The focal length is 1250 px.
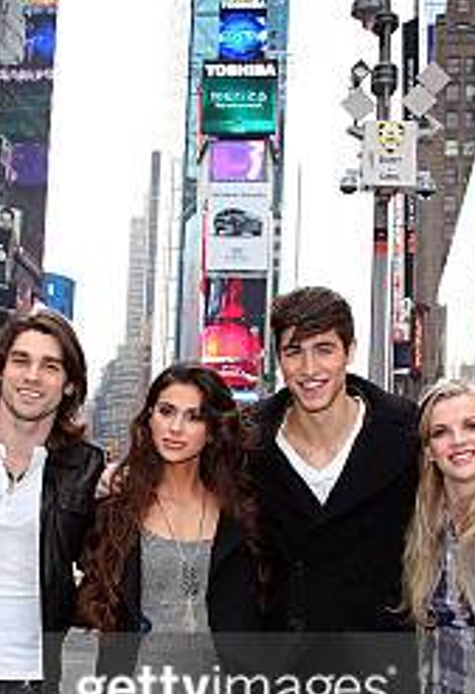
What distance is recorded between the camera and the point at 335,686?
11.9 ft

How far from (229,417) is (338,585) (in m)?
0.59

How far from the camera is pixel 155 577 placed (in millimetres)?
3561

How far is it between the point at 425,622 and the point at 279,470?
0.61 m

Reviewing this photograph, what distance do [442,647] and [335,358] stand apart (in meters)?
0.89

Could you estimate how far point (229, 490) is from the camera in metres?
3.63

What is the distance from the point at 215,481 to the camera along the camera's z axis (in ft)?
12.0

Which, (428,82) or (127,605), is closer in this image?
(127,605)

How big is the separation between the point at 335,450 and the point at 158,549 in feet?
2.03

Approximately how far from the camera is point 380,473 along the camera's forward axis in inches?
145

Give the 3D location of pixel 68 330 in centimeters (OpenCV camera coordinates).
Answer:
(-51, -5, 379)

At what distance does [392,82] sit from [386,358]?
2.76 meters

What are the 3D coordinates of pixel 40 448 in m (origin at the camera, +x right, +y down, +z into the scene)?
(-0.60, 0.31, 3.78)

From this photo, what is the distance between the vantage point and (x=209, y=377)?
372 centimetres

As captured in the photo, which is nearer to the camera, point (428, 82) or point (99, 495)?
point (99, 495)

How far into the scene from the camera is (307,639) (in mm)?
3601

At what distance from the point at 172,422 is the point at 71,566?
1.79 ft

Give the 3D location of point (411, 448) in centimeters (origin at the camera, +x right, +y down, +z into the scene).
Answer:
(52, 30, 375)

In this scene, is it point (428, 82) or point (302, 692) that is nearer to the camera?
point (302, 692)

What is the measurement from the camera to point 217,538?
11.8ft

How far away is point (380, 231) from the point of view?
12509 millimetres
